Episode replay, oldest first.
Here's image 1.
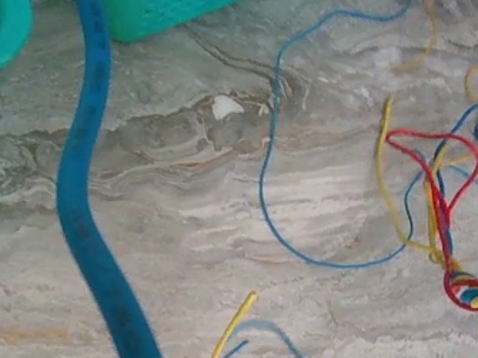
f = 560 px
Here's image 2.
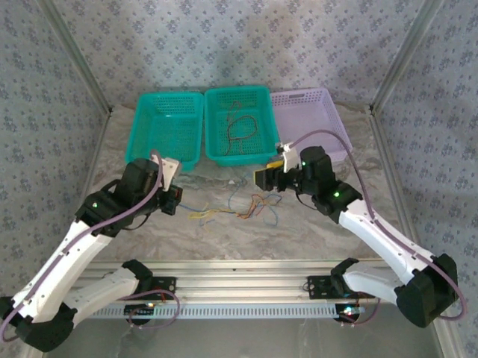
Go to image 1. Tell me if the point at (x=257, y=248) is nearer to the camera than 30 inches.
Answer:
yes
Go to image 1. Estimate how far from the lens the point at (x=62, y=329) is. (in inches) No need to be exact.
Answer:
13 inches
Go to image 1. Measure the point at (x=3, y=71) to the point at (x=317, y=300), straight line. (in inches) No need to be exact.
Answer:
10 inches
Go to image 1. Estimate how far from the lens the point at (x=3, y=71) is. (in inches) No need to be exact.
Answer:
15 inches
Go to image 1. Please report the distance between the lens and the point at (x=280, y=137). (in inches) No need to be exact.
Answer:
16 inches
